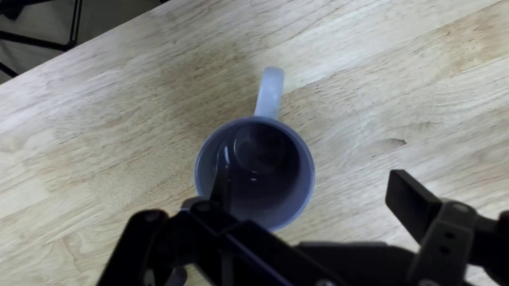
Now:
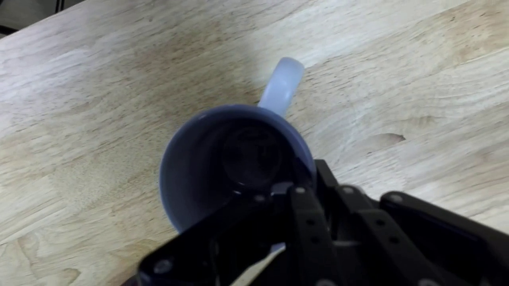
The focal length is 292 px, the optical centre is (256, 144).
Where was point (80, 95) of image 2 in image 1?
[114, 111]
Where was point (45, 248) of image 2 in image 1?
[87, 246]
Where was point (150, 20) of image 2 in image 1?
[174, 43]
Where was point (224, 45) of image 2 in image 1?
[240, 63]
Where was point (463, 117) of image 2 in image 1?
[459, 122]
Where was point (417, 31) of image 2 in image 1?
[415, 45]
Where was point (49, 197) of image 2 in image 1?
[89, 200]
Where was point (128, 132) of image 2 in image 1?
[156, 142]
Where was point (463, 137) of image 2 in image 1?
[460, 140]
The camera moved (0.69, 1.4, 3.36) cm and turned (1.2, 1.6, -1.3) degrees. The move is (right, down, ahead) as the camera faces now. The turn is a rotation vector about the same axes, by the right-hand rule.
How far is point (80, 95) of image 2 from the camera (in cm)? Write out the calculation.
In image 1: (114, 111)
Lens distortion: small
Corrected for the turn = (114, 111) rotated by (-1.2, -1.6, 1.3) degrees = (105, 113)
Parallax in x = 105 - 80 = 25 px
Pixels from centre = 105 - 256 = -151 px
Depth = (focal length * move right - pixels from centre * move ahead) / parallax = (292 * 0.69 - (-151) * 3.36) / 25 = (201.48 - (-507.36)) / 25 = 708.84 / 25 = 28.4 cm
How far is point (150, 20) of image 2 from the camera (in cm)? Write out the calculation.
In image 1: (174, 43)
Lens distortion: small
Corrected for the turn = (174, 43) rotated by (-1.2, -1.6, 1.3) degrees = (168, 47)
Parallax in y = 47 - 20 = 27 px
Pixels from centre = 47 - 144 = -97 px
Depth = (focal length * move down - pixels from centre * move ahead) / parallax = (292 * 1.4 - (-97) * 3.36) / 27 = (408.8 - (-325.92)) / 27 = 734.72 / 27 = 27.2 cm
